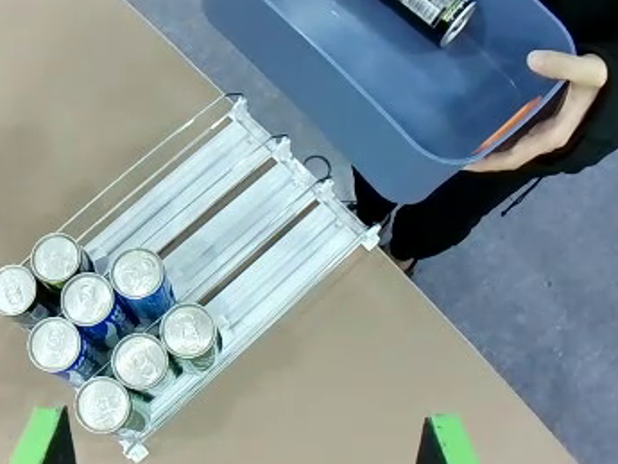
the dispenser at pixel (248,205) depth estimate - 76.5 centimeters.
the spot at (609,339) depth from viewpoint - 176.1 centimeters.
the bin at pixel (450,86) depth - 55.0 centimeters.
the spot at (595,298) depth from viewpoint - 179.6 centimeters.
